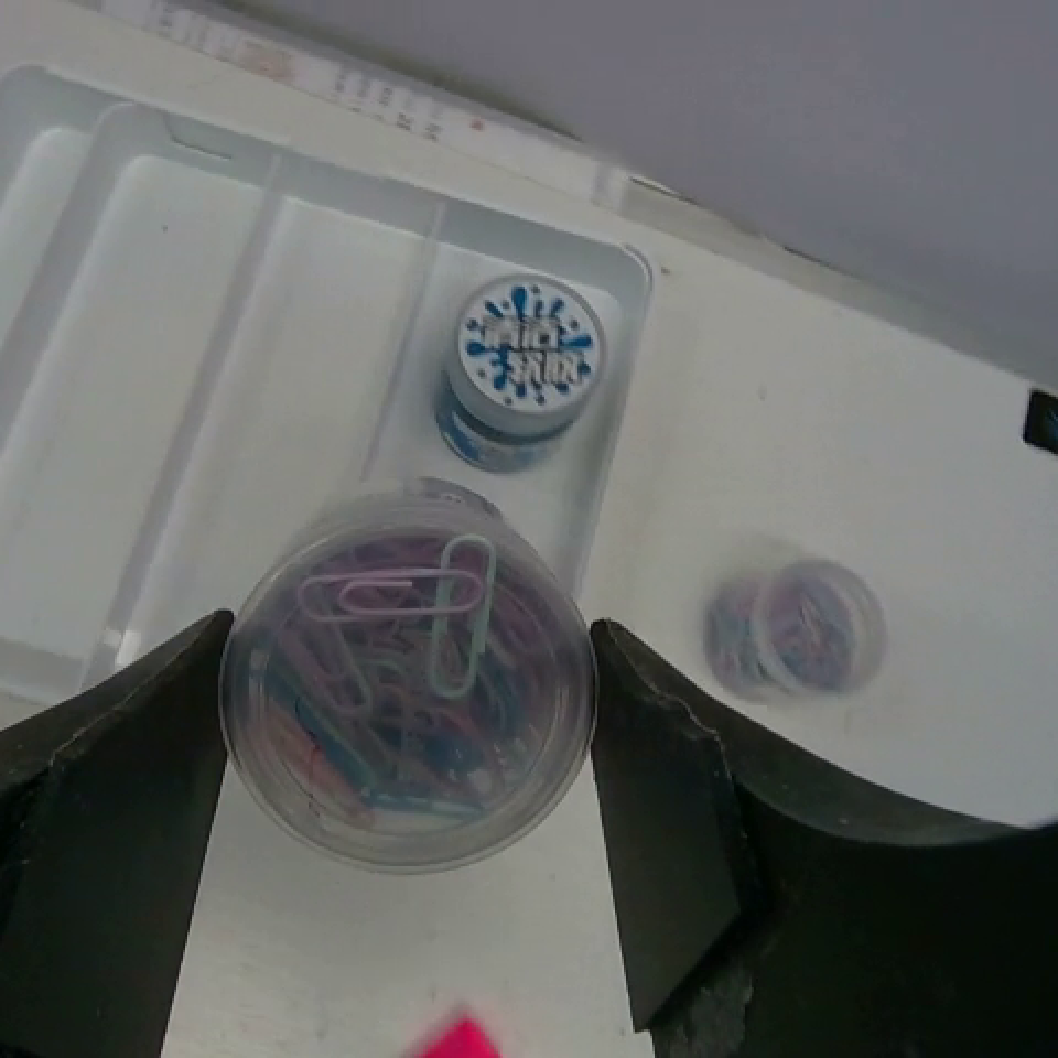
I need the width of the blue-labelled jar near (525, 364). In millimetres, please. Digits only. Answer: 58
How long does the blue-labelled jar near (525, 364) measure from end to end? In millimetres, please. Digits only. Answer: 86
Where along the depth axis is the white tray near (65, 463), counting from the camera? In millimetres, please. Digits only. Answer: 385
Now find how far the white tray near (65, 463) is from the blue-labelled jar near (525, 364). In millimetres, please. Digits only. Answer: 210
